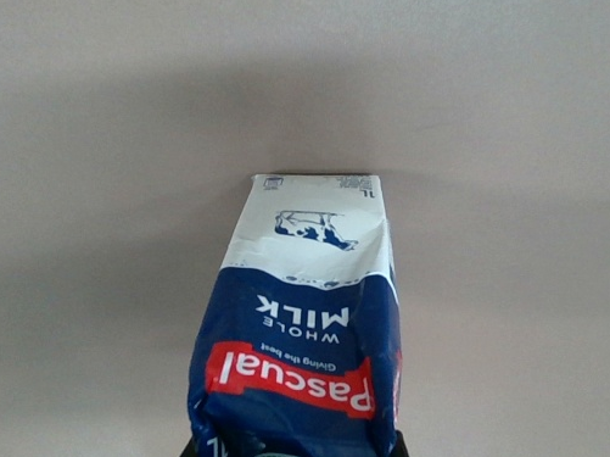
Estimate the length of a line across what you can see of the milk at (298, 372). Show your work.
Real span: about 6.5 cm
Edges: (189, 372), (399, 372)
Apparent span = 399 - 189 = 210 px
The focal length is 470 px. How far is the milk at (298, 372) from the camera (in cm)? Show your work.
Depth = focal length * real span / apparent span = 470 * 6.5 / 210 = 14.5 cm
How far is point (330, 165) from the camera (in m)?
0.283
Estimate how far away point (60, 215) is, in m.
0.300
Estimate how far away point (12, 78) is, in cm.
26.1
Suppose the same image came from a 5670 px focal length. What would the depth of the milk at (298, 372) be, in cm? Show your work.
Depth = focal length * real span / apparent span = 5670 * 6.5 / 210 = 175.5 cm
